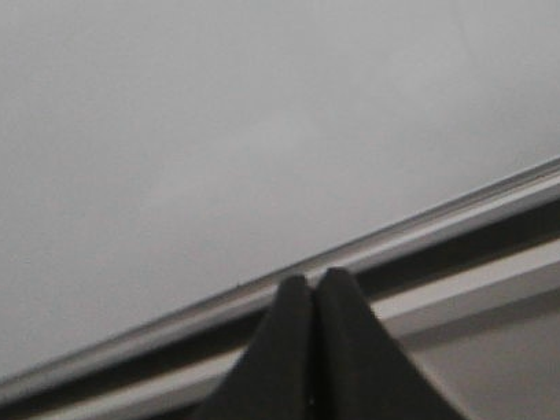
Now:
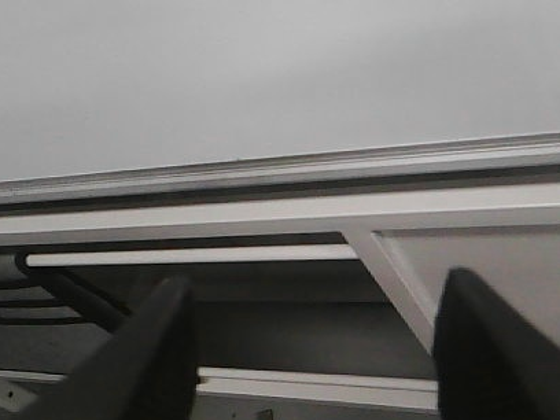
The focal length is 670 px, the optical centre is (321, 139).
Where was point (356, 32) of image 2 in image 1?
[296, 114]
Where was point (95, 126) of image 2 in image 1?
[104, 278]
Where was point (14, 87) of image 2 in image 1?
[28, 251]
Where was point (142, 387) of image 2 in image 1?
on the gripper
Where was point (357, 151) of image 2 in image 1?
[342, 246]
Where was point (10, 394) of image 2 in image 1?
out of view
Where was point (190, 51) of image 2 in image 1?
[164, 172]
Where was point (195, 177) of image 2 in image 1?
[204, 314]
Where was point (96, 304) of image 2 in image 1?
out of view
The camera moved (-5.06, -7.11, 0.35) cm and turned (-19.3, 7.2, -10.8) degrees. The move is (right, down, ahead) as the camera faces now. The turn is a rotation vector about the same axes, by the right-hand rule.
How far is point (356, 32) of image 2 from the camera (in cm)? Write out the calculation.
Match in image 1: (296, 114)
Lens distortion: small
Corrected for the turn = (296, 114) rotated by (19.3, -7.2, 10.8) degrees = (234, -138)
Parallax in y = -138 - 32 = -170 px
Pixels from centre = -138 - 139 = -277 px
Depth = (focal length * move down - pixels from centre * move ahead) / parallax = (670 * (-7.11) - (-277) * 0.35) / (-170) = (-4763.7 - (-96.95)) / (-170) = -4666.75 / (-170) = 27.5 cm
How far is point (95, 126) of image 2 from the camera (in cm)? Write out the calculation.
Match in image 1: (104, 278)
Lens distortion: small
Corrected for the turn = (104, 278) rotated by (19.3, -7.2, 10.8) degrees = (5, -2)
Parallax in y = -2 - 126 = -128 px
Pixels from centre = -2 - 139 = -141 px
Depth = (focal length * move down - pixels from centre * move ahead) / parallax = (670 * (-7.11) - (-141) * 0.35) / (-128) = (-4763.7 - (-49.35)) / (-128) = -4714.35 / (-128) = 36.8 cm
